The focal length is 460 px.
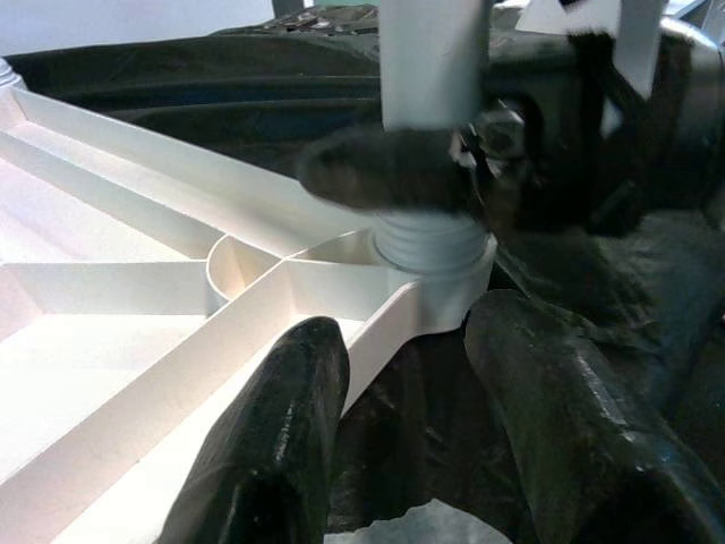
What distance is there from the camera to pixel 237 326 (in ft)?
0.561

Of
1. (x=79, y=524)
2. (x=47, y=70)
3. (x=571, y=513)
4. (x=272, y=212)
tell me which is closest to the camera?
(x=571, y=513)

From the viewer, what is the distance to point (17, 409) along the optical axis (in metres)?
0.168

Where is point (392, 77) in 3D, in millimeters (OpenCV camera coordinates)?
(7, -60, 141)

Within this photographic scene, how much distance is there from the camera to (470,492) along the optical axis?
14.2cm

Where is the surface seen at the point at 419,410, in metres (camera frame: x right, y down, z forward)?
(0.018, 0.049, 0.165)

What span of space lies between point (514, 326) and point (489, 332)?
1.0cm

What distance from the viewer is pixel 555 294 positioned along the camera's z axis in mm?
207

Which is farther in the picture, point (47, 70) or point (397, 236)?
point (47, 70)

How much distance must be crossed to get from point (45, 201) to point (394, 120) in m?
0.252

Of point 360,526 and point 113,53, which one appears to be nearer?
point 360,526

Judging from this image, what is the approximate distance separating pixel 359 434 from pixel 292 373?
9.6cm

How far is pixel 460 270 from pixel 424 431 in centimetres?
6.0

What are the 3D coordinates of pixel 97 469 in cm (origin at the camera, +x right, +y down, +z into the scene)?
(-8.1, 5.8, 13.7)

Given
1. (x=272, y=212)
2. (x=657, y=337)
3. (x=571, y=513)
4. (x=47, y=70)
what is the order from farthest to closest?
(x=47, y=70) → (x=272, y=212) → (x=657, y=337) → (x=571, y=513)

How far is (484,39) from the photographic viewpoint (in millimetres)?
129

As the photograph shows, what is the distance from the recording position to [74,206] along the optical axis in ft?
0.921

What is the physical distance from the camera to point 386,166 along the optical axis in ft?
0.475

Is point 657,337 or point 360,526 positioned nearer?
point 360,526

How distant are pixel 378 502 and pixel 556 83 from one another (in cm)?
13.1

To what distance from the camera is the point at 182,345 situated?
15.2 centimetres

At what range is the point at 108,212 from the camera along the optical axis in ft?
0.889
